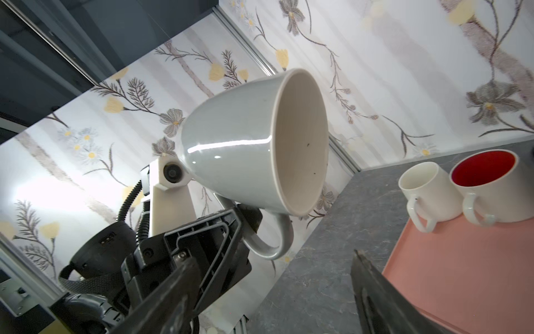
[request] As the wrist camera sees it, which direction, right or left, takes the gripper away from contact with the mug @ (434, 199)?
[reply] left
[request] Would a gripper entering from the left border of the photo reach the handle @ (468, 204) sooner than one entering from the right border?
[reply] no
[request] From the camera's view, which side of the gripper, right or left, is opposite the side the mug is on?
[reply] left
[request] To get farther from the handle, which way should the gripper slide sideways in the camera's view, right or left?
[reply] left
